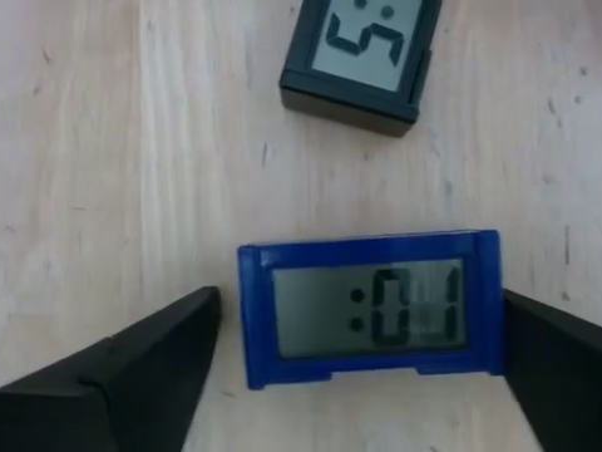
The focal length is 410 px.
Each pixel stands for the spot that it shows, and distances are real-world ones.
The distance from the spot at <89, 273> to the spot at <487, 172> is 0.103 m.
Seen from the camera, the spot at <89, 273> lies at a depth of 0.104 m.
Measured in 3D, the distance from the spot at <292, 309> to the spot at <413, 221> is 0.038 m.
